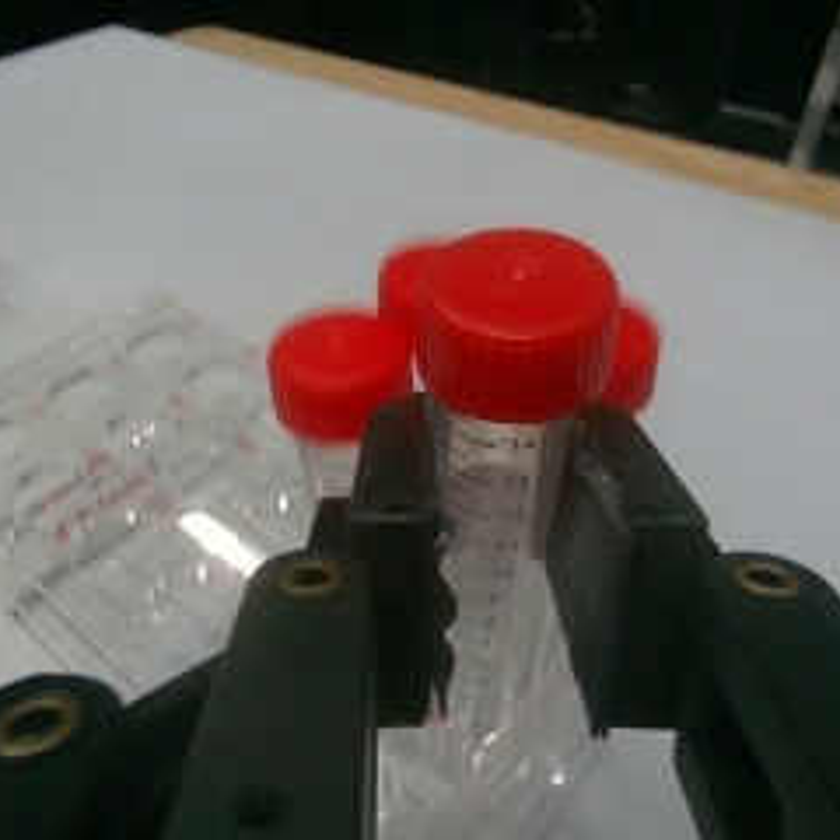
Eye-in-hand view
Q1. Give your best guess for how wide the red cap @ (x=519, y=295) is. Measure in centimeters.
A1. 1.9 cm

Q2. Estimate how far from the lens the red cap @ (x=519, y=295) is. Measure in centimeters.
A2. 7.6 cm

